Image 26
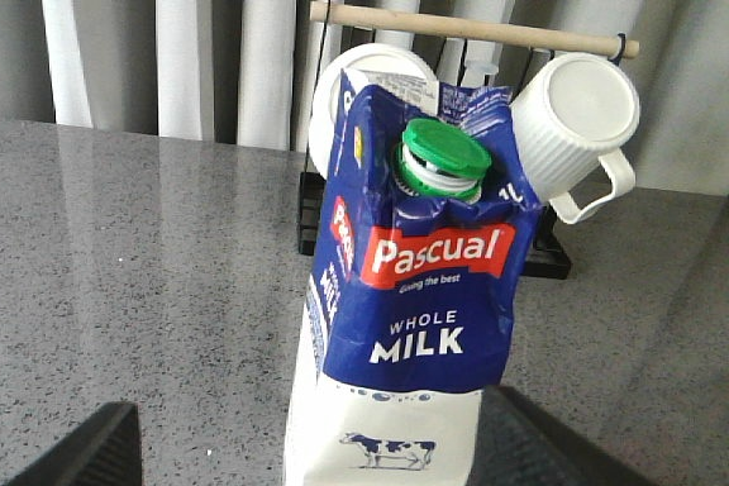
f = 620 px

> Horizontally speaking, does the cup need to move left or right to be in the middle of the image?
left
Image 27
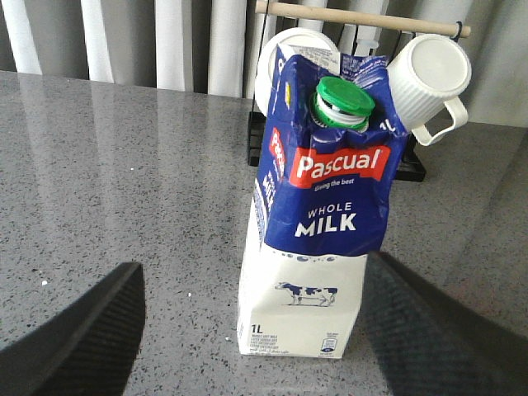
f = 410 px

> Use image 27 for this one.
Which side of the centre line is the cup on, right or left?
right
